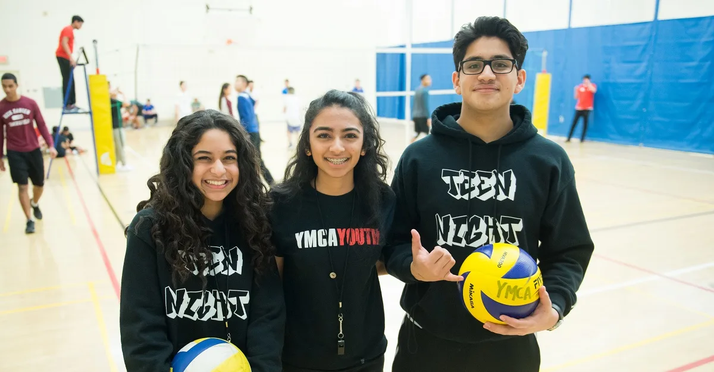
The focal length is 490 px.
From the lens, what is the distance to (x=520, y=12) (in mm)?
16531

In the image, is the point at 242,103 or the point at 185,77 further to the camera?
the point at 185,77

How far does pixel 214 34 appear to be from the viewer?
19969mm

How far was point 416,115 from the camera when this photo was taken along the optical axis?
1165 cm

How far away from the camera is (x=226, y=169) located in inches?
71.9

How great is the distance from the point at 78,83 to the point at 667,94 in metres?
20.5

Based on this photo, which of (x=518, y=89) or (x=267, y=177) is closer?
(x=518, y=89)

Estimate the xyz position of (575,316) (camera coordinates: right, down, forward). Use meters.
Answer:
(1.75, 1.05, 3.95)

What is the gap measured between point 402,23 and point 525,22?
6.89 metres

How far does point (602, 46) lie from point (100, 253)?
1375cm

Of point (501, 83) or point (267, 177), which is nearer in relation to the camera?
point (501, 83)

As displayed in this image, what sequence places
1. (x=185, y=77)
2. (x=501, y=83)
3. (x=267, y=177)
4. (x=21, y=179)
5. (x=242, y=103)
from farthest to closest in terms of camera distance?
1. (x=185, y=77)
2. (x=242, y=103)
3. (x=21, y=179)
4. (x=267, y=177)
5. (x=501, y=83)

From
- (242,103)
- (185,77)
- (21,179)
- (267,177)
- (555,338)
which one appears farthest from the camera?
(185,77)

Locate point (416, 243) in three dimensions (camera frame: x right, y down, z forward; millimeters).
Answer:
(204, 195, 1674)

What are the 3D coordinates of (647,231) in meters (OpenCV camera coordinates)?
(3.57, 0.56, 6.03)

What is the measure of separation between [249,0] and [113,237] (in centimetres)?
1705

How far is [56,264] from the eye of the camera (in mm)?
5172

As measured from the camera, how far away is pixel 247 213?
1.81 m

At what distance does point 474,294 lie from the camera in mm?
1664

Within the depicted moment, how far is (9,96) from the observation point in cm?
596

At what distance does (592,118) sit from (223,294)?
15.0 m

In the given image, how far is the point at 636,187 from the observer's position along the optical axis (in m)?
8.51

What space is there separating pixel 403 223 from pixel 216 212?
28.6 inches
